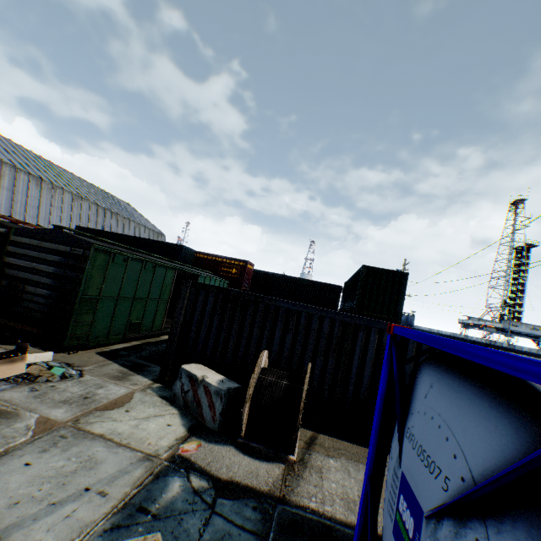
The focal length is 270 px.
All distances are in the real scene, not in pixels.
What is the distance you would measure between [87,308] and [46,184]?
35947 millimetres

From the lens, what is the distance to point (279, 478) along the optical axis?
4684 mm

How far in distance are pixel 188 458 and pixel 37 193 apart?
41.1m

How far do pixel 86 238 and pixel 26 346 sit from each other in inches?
157

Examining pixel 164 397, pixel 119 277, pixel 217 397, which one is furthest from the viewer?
pixel 119 277

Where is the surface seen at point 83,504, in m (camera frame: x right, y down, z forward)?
(-2.36, 2.95, 3.42)

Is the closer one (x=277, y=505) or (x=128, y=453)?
(x=277, y=505)

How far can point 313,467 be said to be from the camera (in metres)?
5.21

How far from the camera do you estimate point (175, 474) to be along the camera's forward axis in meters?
4.26

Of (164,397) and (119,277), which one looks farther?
(119,277)

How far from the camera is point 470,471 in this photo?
160 centimetres

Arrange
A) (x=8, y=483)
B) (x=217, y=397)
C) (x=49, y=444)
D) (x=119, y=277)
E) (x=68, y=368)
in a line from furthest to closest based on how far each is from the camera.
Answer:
(x=119, y=277) → (x=68, y=368) → (x=217, y=397) → (x=49, y=444) → (x=8, y=483)

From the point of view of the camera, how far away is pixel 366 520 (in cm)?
326

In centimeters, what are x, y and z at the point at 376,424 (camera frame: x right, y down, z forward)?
(132, 192, 337)

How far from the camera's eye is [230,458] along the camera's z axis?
4.95 m

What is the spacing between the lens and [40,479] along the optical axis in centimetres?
365

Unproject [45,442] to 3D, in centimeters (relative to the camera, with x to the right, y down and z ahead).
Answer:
(-363, 277, 436)

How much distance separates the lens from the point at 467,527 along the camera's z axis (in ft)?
4.88

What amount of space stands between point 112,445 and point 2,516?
162 cm

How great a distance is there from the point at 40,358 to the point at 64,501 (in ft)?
16.9

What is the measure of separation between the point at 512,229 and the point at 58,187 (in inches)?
3315

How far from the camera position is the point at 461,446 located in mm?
1728

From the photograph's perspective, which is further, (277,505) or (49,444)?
(49,444)
